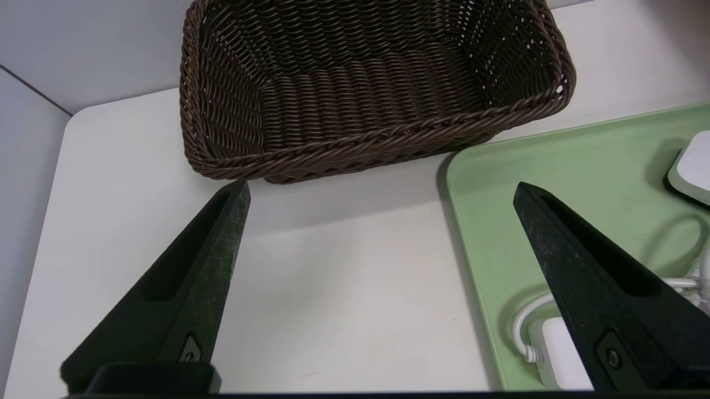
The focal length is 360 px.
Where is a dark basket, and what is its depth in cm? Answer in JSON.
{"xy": [334, 86], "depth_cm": 39.1}
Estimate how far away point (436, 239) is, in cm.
32.2
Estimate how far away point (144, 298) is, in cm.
7.3
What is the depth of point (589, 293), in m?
0.084
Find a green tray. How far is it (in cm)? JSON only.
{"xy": [600, 164], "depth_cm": 32.7}
